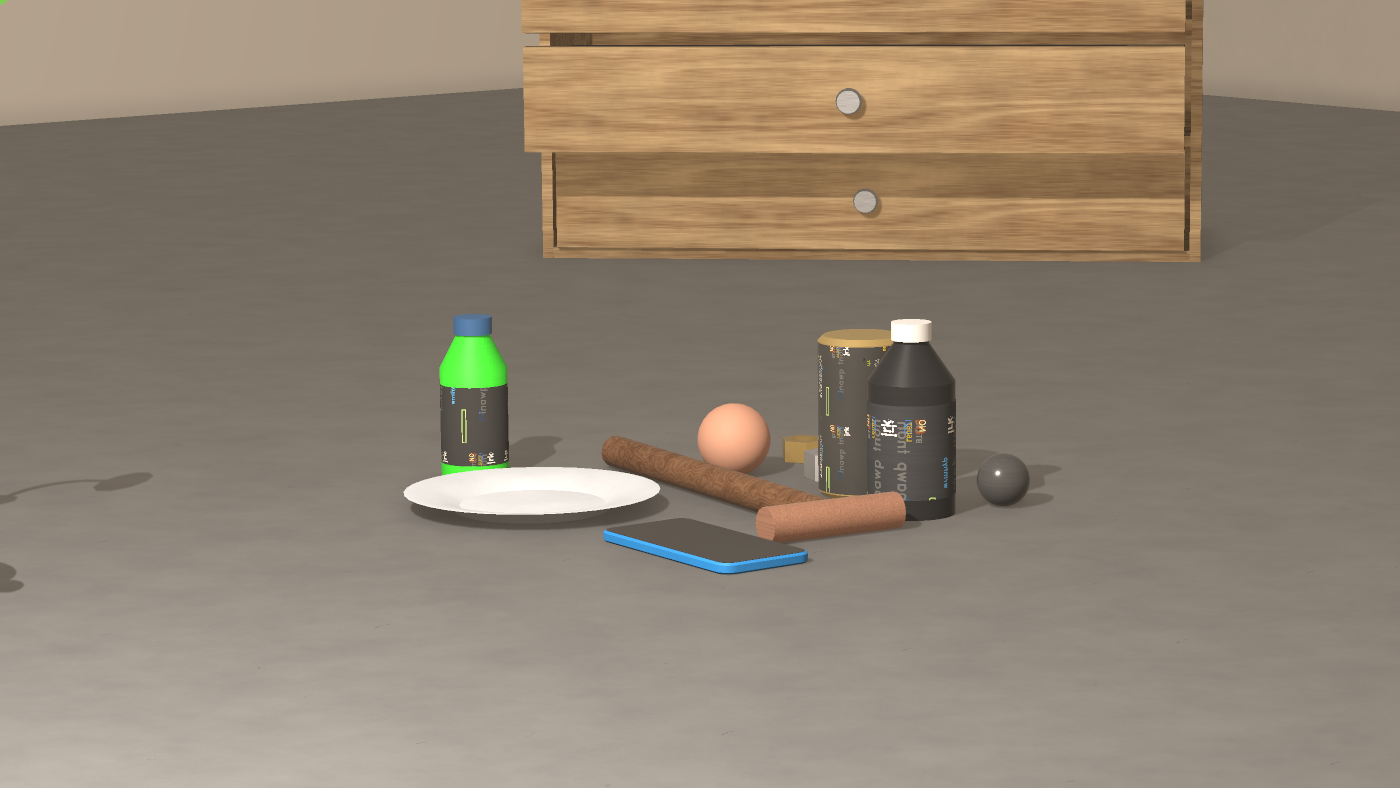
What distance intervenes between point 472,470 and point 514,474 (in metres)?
0.04

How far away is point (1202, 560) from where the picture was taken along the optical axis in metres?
2.70

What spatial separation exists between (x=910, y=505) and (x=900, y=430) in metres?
0.06

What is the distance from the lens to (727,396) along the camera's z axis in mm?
3412

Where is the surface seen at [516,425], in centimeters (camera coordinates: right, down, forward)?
(-15.4, 2.6, 327.5)

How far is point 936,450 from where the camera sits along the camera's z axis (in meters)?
2.85

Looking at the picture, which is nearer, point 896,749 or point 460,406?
point 896,749

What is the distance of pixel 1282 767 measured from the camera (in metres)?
2.15

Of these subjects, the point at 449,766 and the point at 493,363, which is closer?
the point at 449,766

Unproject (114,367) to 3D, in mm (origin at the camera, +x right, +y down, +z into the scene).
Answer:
(-542, -25, 3611)

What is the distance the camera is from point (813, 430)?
3.24m

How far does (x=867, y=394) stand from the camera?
2864 mm

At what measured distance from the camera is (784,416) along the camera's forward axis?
3306 mm

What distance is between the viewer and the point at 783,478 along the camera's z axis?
3.02 meters

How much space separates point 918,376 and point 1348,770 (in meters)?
0.76

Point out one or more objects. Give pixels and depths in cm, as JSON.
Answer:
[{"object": "ball", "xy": [734, 438], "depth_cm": 300.4}]

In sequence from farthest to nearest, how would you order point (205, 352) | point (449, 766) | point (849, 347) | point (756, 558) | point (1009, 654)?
point (205, 352) > point (849, 347) > point (756, 558) > point (1009, 654) > point (449, 766)

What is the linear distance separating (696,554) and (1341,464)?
622 millimetres
